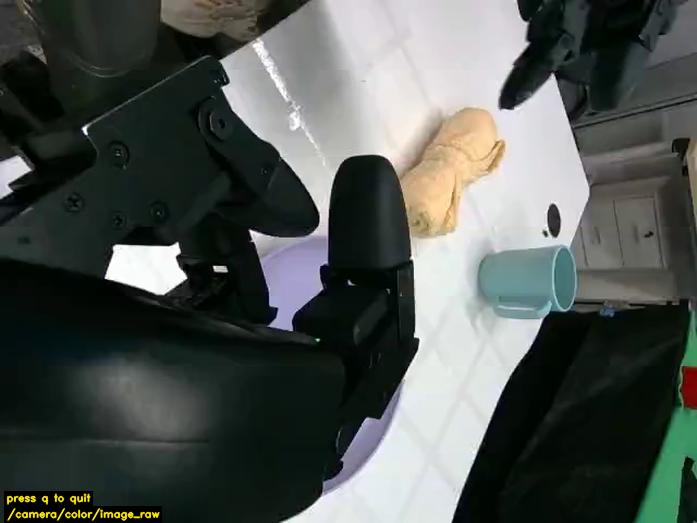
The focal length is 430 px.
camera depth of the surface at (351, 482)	15.1in.
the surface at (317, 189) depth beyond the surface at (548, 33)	5.0in.
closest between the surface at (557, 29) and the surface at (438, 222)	The surface at (557, 29).
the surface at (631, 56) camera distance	9.8in.
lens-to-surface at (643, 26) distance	9.4in.
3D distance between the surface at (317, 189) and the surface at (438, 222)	4.7in.
